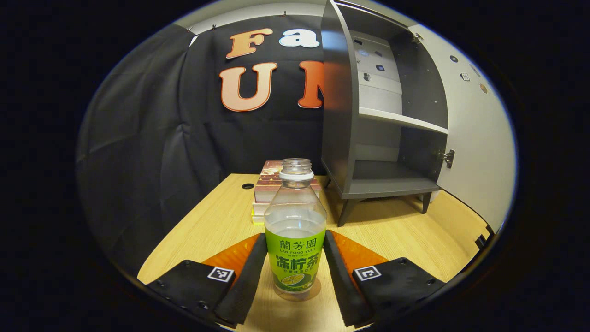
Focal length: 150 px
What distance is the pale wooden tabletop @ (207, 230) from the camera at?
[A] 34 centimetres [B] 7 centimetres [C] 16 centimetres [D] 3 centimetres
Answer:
A
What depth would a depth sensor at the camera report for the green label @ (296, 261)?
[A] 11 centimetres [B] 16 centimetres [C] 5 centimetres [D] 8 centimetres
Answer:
A
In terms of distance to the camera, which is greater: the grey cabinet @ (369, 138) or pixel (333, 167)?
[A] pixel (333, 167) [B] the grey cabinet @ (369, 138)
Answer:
B
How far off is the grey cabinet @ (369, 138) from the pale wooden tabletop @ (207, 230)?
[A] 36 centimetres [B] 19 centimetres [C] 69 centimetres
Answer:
C
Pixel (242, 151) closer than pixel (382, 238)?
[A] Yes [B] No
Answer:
B
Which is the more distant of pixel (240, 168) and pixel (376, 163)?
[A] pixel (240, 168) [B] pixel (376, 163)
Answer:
A
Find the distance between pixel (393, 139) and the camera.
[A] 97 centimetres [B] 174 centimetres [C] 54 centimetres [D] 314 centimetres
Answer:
C
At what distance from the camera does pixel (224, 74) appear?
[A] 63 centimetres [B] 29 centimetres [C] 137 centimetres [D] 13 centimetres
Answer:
A
